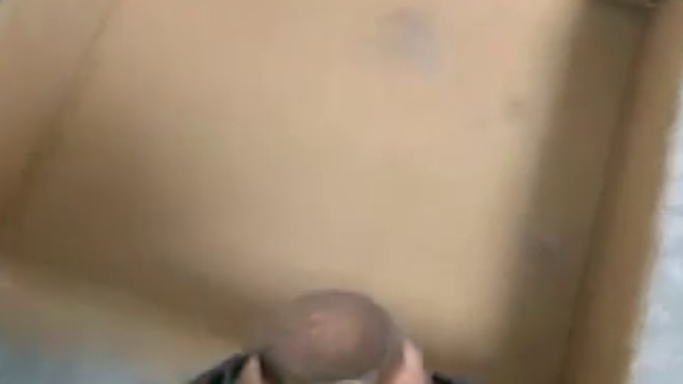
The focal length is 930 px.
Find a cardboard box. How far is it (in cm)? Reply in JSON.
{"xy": [329, 29], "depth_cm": 27.4}
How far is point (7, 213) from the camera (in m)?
0.238
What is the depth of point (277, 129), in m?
0.260
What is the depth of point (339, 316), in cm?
9.9
